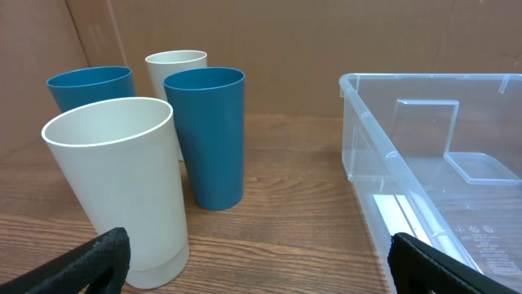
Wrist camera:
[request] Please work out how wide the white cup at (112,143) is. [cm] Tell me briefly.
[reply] The true width of the white cup at (112,143) is 7.7cm.
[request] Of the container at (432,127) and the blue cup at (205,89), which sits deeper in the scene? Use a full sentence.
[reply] Between the blue cup at (205,89) and the container at (432,127), the one that lies farther from the camera is the container.
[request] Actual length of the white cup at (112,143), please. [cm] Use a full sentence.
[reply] The true length of the white cup at (112,143), not its pixel size, is 17.6cm.
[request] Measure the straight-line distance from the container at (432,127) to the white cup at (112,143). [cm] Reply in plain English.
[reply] Straight-line distance, the container at (432,127) to the white cup at (112,143): 43.7cm.
